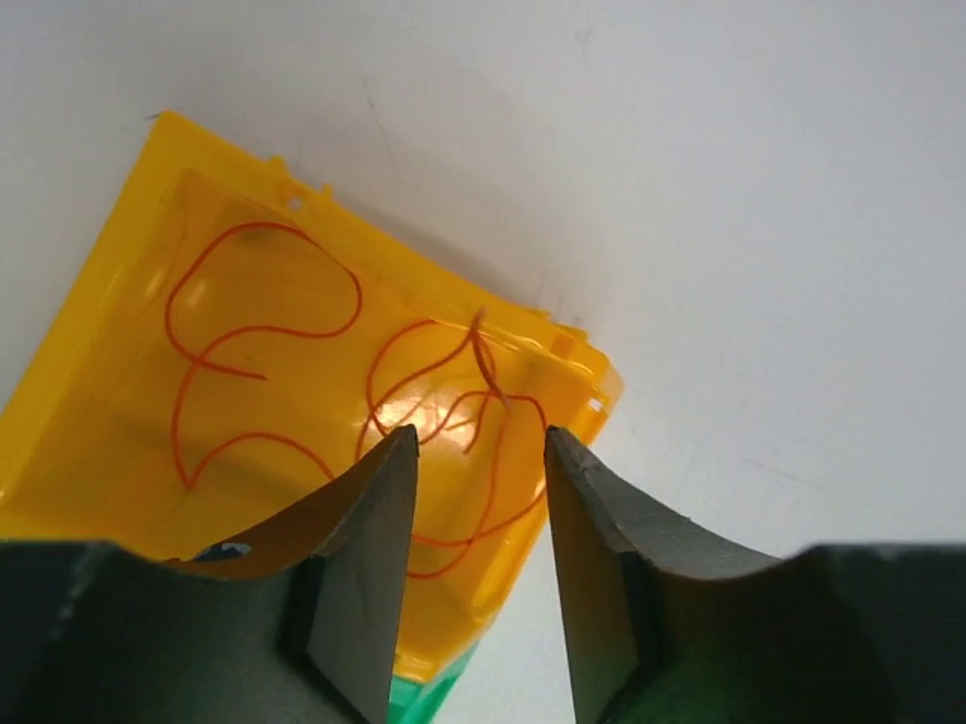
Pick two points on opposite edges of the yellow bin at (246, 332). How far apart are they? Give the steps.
Actual size ≈ 17.4 cm
Edges: (64, 307), (527, 551)
Size in pixels = √((527 − 64)² + (551 − 307)²) = 523 px
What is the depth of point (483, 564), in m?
0.229
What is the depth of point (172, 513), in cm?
22.2
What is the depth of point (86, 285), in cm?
14.6
